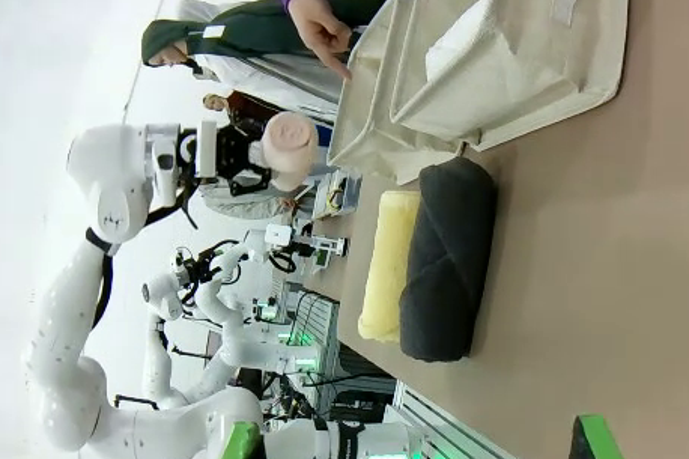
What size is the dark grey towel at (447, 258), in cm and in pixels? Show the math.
True span ≈ 21.7 cm
Edge pixels: (432, 360), (463, 158)
Apparent span = sqrt((463 - 432)^2 + (360 - 158)^2) = 204 px
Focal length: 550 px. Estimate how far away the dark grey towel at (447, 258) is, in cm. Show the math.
Depth = focal length * true span / apparent span = 550 * 21.7 / 204 = 58.5 cm
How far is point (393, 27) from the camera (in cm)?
66.1
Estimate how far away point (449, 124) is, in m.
0.579
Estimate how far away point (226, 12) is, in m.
1.734
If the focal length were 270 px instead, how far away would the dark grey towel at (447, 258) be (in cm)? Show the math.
Depth = focal length * true span / apparent span = 270 * 21.7 / 204 = 28.7 cm
